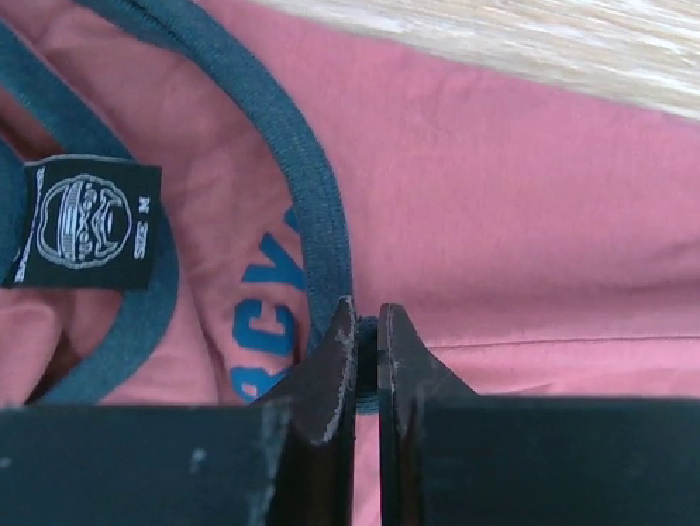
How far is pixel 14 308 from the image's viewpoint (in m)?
0.178

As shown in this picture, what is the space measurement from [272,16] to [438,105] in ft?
0.230

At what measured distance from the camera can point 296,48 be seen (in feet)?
0.653

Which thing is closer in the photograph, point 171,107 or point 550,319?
point 171,107

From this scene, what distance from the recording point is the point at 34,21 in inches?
7.20

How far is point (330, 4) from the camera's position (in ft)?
0.659

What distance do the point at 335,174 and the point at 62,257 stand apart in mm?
94

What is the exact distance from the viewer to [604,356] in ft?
0.782

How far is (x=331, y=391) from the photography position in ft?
0.287

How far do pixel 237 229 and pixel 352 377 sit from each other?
122mm

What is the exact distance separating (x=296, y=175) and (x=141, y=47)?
2.71 inches

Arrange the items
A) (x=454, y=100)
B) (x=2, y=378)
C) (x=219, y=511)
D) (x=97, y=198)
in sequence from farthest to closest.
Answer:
(x=454, y=100) > (x=2, y=378) > (x=97, y=198) > (x=219, y=511)

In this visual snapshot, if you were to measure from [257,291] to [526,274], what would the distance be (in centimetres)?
11.2

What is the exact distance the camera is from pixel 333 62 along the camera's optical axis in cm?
20.3

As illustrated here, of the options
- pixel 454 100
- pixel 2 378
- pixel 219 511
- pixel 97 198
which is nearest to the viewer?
pixel 219 511

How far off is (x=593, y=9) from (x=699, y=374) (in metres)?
0.177

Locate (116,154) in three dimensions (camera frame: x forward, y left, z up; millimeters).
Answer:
(184, 76, 36)

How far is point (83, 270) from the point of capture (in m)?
0.166

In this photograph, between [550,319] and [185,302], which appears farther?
[550,319]

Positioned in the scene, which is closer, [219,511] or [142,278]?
[219,511]

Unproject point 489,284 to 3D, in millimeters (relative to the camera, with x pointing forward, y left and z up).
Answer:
(229, -59, -9)

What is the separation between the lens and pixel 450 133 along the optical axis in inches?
8.54

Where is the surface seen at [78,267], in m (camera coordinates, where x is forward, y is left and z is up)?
(0.166, 0.079, -0.001)
